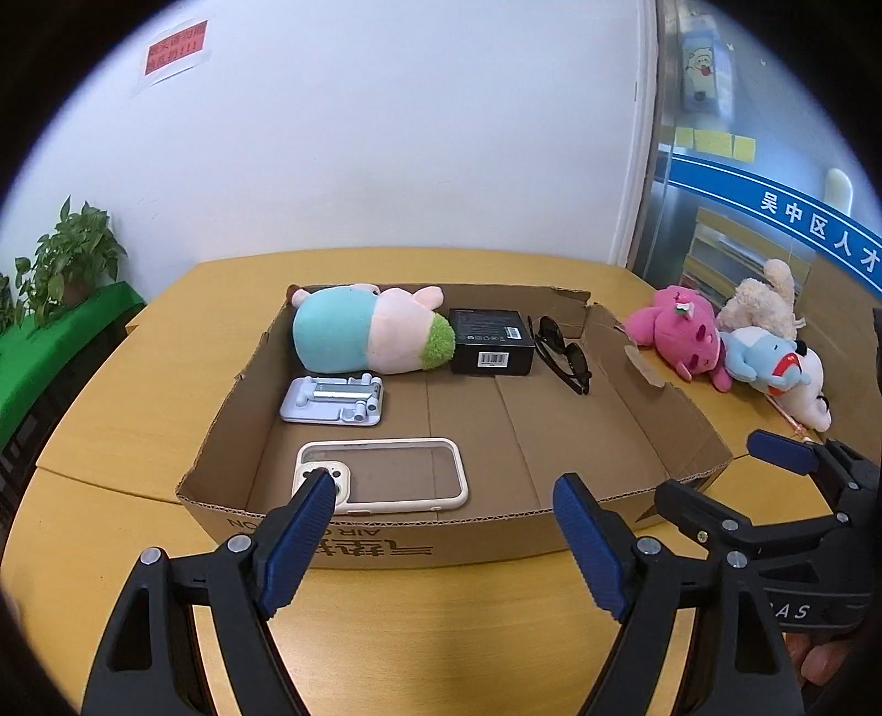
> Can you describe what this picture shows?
An open cardboard box holding a few everyday items sits on a wooden table, with black gripper jaws in front and soft toys off to the right.
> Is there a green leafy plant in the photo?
Yes, there is a leafy green plant on the left side.
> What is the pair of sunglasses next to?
The sunglasses are next to a small black box.
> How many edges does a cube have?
A cube has twelve edges.
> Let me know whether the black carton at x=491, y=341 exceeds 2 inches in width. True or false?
True.
